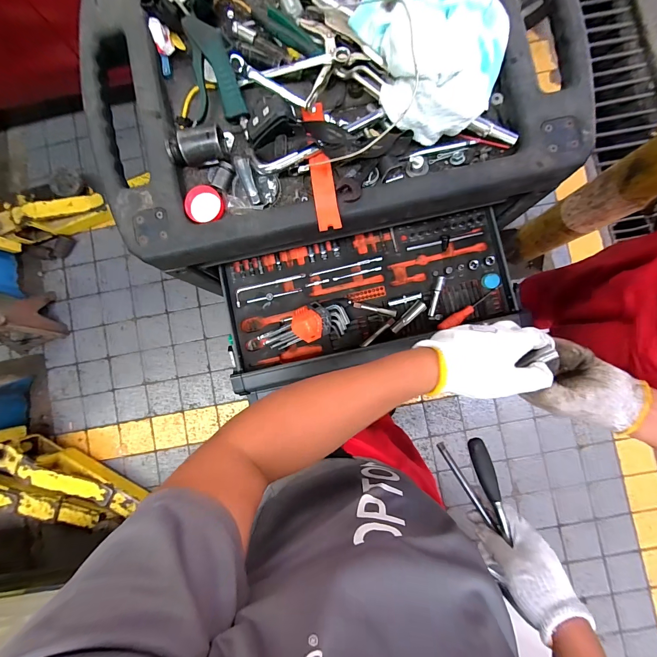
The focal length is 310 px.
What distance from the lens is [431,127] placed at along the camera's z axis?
16.12 inches

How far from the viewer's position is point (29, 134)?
1.383 meters

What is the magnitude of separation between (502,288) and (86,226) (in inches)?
67.09

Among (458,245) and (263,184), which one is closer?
(263,184)

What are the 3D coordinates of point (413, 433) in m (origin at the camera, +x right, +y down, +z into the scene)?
(0.372, 0.457, 1.347)

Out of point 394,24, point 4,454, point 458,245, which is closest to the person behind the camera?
point 394,24

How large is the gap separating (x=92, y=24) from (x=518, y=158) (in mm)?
654

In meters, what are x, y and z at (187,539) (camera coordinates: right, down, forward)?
(-0.091, 0.137, 0.200)

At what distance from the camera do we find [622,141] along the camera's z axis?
4.957 feet

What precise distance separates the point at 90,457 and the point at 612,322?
6.106 feet

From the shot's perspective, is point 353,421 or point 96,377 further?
point 96,377

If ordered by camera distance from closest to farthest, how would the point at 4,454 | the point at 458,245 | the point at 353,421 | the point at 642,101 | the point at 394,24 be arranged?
1. the point at 353,421
2. the point at 394,24
3. the point at 458,245
4. the point at 4,454
5. the point at 642,101

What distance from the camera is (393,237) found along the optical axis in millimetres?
612

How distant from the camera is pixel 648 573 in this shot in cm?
128.1

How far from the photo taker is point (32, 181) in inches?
53.33

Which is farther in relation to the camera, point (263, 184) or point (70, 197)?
point (70, 197)

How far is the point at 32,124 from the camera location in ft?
4.669

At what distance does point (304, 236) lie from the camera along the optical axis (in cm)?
48.5

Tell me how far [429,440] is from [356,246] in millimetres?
1047

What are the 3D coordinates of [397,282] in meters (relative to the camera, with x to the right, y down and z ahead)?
(0.138, -0.093, 0.619)

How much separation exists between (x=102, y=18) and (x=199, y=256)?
0.378 meters

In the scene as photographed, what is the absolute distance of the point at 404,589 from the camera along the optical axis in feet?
0.781

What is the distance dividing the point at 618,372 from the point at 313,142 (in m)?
0.485
